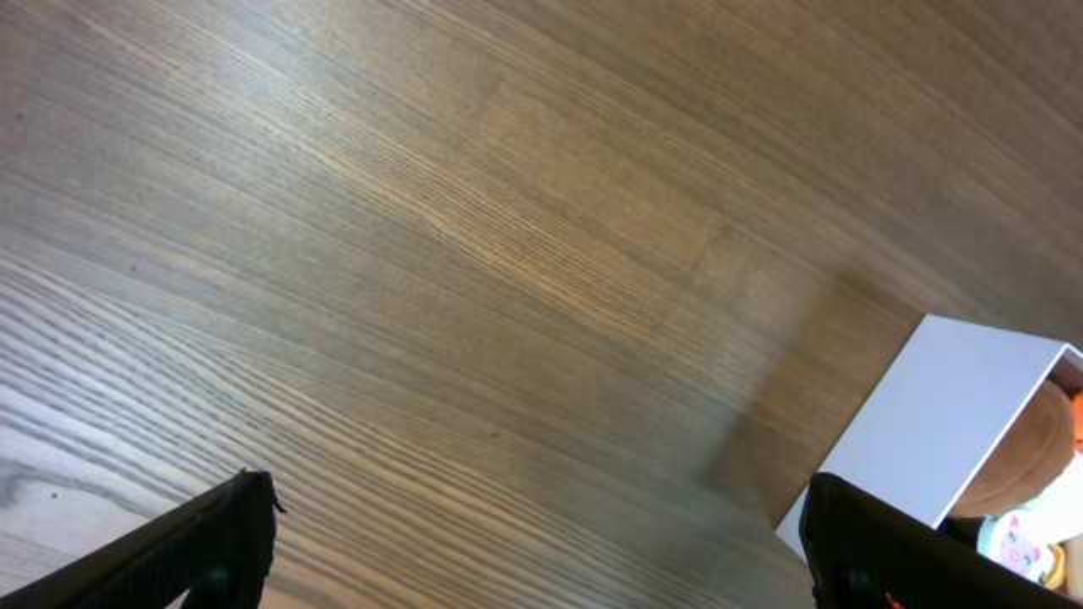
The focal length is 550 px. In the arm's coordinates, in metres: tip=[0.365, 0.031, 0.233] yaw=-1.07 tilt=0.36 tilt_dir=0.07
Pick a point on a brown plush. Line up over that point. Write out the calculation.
Brown plush: pixel (1024, 466)
Spot straight below the gripper: (480, 307)
Error right in the picture ≈ 0.303 m
Error up in the picture ≈ -0.083 m
Picture right, in the arm's axes = (cos(yaw), sin(yaw)) = (cos(-1.07), sin(-1.07)) = (0.480, -0.877)
Picture up, in the arm's axes = (-sin(yaw), cos(yaw)) = (0.877, 0.480)
Move = error right * picture right + error up * picture up = 0.303 * (0.480, -0.877) + (-0.083) * (0.877, 0.480) = (0.073, -0.306) m
Goal = tip + move = (0.365, 0.031) + (0.073, -0.306) = (0.438, -0.275) m
Distance to move = sqrt(0.073^2 + (-0.306)^2) = 0.315 m
Already lined up (within 0.02 m)? 0.315 >= 0.02, so no
